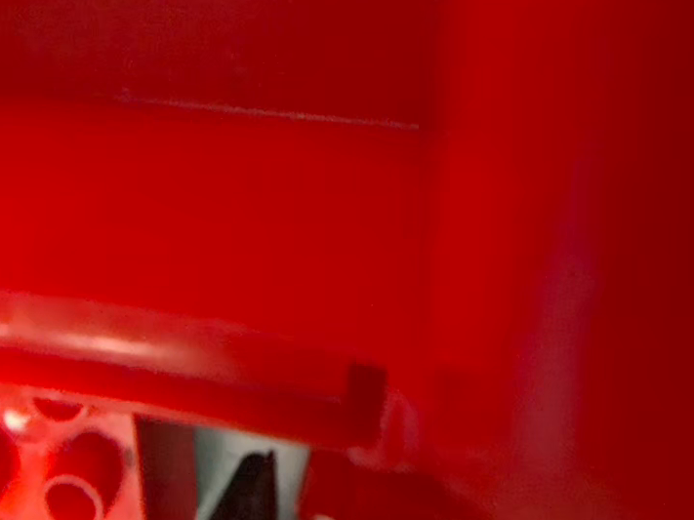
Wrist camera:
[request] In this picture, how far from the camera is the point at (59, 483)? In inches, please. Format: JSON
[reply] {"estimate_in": 3.8}
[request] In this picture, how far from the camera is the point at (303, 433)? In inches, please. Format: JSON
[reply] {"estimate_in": 2.3}
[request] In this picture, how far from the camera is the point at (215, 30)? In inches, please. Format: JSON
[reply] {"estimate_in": 3.4}
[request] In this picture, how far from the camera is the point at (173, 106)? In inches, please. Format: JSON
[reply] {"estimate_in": 3.6}
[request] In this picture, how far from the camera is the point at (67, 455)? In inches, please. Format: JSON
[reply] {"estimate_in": 3.7}
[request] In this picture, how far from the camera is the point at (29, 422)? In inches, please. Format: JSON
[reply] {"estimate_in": 3.7}
